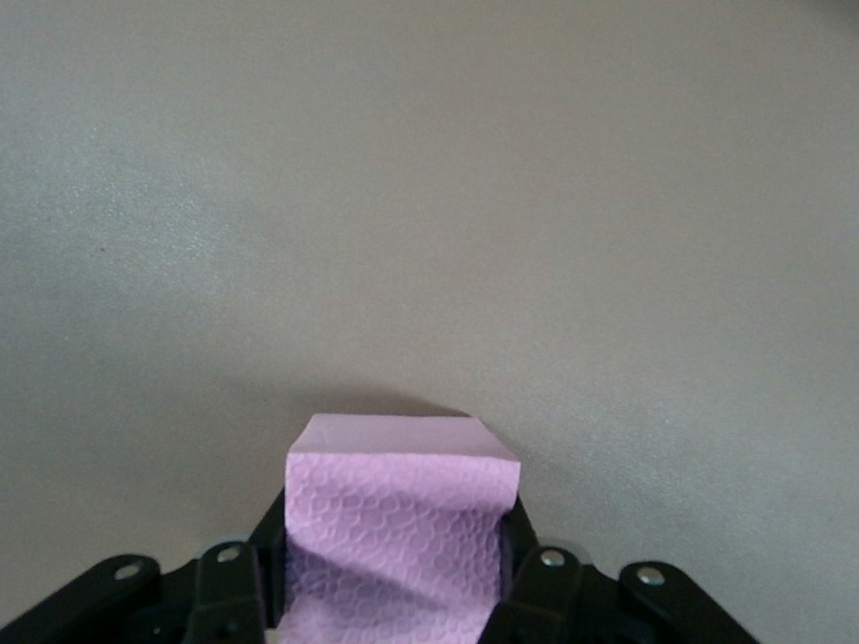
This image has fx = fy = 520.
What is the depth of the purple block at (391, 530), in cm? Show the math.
True size ≈ 5.1 cm
Edge pixels: (287, 528), (496, 533)
Size in the image = √((496 − 287)² + (533 − 528)²) = 209 px
Distance from the camera = focal length × true size / size in the image = 520 × 5.1 / 209 = 12.7 cm
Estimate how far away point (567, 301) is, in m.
0.199
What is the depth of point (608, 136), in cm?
20.3
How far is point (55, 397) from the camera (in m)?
0.178
